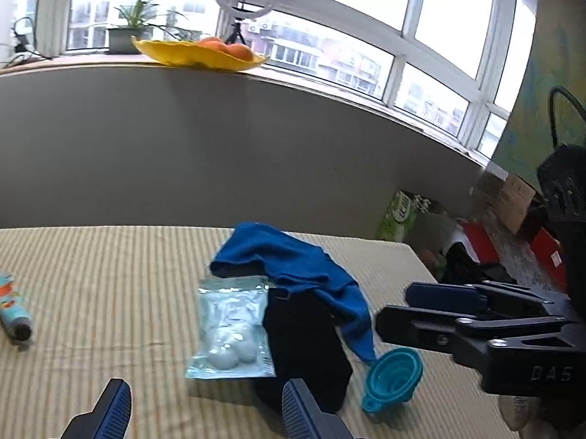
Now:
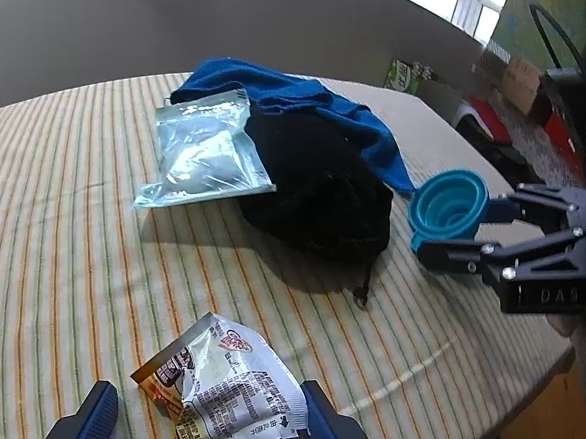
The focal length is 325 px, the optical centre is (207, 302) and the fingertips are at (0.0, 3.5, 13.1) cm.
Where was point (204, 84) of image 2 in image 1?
[236, 256]
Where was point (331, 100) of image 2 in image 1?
[327, 280]
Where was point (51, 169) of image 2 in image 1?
[122, 319]
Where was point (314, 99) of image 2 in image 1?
[314, 280]
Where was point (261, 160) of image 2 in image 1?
[269, 348]
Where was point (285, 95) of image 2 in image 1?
[294, 273]
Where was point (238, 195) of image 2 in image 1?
[251, 376]
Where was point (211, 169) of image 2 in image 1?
[236, 353]
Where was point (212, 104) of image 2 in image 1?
[241, 287]
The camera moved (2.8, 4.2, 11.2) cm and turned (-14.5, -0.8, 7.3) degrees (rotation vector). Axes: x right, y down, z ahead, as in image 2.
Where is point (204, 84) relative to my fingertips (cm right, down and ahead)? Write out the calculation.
Match in image 1: (236, 256)
Lens distortion: too large to triangulate
Depth by eye ~ 23.8 cm
Right of the camera ~ -0.3 cm
Down from the camera ~ -19.1 cm
Offset = (right, down, depth) - fingertips = (-0.3, -19.1, 23.8) - (0.0, 3.5, 13.1) = (-0.3, -22.6, 10.7) cm
Is that point where the fingertips would close? no
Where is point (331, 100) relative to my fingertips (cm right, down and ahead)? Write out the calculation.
Match in image 1: (327, 280)
Lens distortion: too large to triangulate
Depth by eye ~ 22.4 cm
Right of the camera ~ 10.6 cm
Down from the camera ~ -17.3 cm
Offset = (right, down, depth) - fingertips = (10.6, -17.3, 22.4) - (0.0, 3.5, 13.1) = (10.6, -20.8, 9.3) cm
Is that point where the fingertips would close? no
